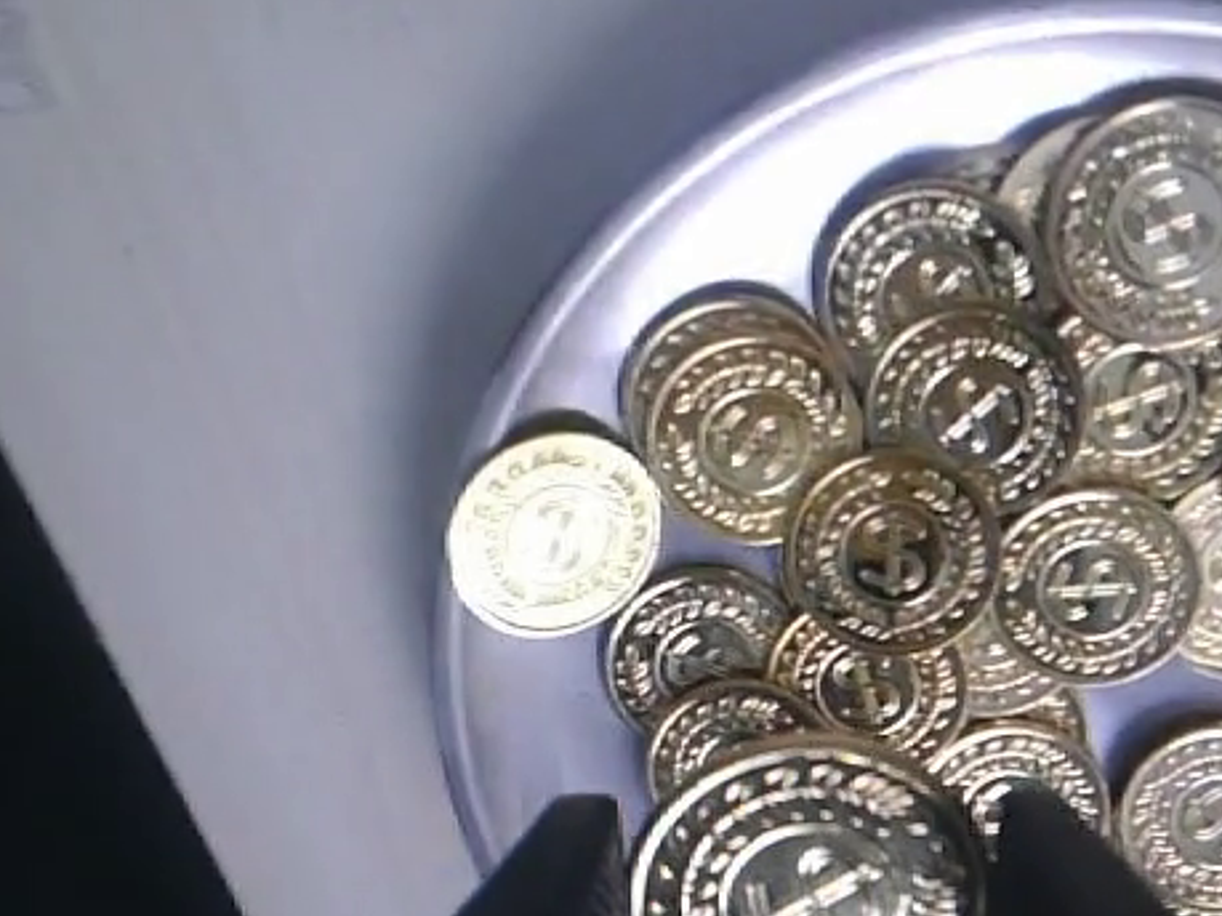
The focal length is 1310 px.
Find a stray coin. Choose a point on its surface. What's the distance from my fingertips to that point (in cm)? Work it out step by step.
Where the fingertips would meet: at (811, 897), depth ≈ 12.0 cm
Stray coin: at (552, 525), depth ≈ 20.3 cm
Forward = object depth − fingertip depth = 20.3 − 12.0 = 8.3 cm
Right of the fingertips ≈ -3.9 cm
Down from the fingertips ≈ -3.4 cm
Distance = √(forward² + right² + down²) = √(8.3² + (-3.9)² + (-3.4)²) = 9.8 cm
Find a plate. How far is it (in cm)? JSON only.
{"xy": [669, 206], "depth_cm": 18.6}
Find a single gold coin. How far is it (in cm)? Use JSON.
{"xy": [805, 912], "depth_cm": 11.5}
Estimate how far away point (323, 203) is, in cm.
19.7
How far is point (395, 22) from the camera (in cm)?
18.9
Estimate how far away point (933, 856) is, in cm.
11.4
